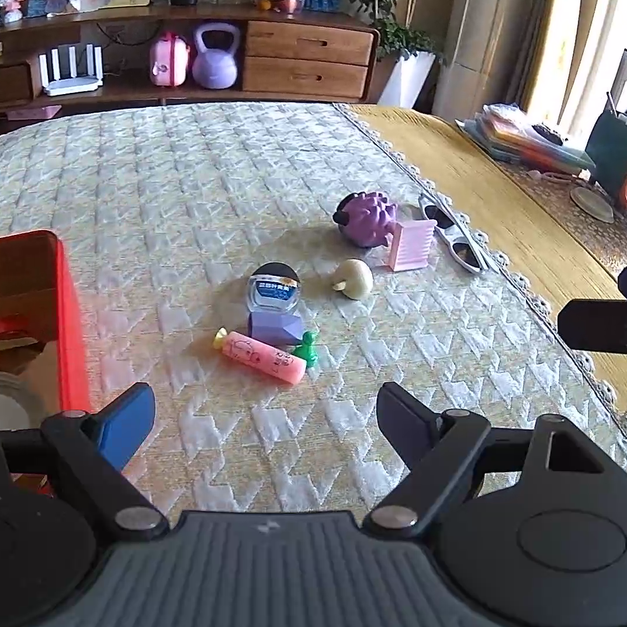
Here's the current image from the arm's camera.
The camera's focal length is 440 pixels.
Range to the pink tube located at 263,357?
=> 10.5 in
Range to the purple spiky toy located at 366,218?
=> 13.9 in
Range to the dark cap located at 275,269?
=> 13.0 in
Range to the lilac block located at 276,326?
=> 11.2 in
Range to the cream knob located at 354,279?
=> 12.7 in
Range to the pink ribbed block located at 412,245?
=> 14.0 in
